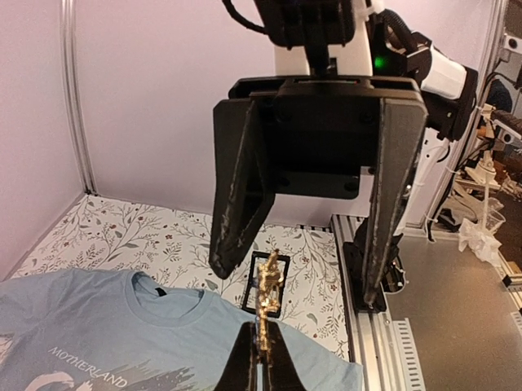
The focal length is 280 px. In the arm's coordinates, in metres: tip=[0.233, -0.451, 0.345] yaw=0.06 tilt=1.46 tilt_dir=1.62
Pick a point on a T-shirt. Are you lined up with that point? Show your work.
T-shirt: pixel (99, 330)
Going straight down, the gripper lands at: (259, 332)
Offset right in the picture ≈ -0.241 m
Offset up in the picture ≈ 0.147 m
Picture right, in the arm's axes = (cos(yaw), sin(yaw)) = (cos(0.06), sin(0.06)) = (0.998, 0.060)
Picture up, in the arm's axes = (-sin(yaw), cos(yaw)) = (-0.060, 0.998)
Move = offset right * picture right + offset up * picture up = -0.241 * (0.998, 0.060) + 0.147 * (-0.060, 0.998) = (-0.249, 0.132) m
Goal = tip + move = (0.233, -0.451) + (-0.249, 0.132) = (-0.016, -0.319) m
Distance to move = sqrt((-0.249)^2 + 0.132^2) = 0.282 m
Lined up (within 0.02 m)? 0.282 >= 0.02, so no
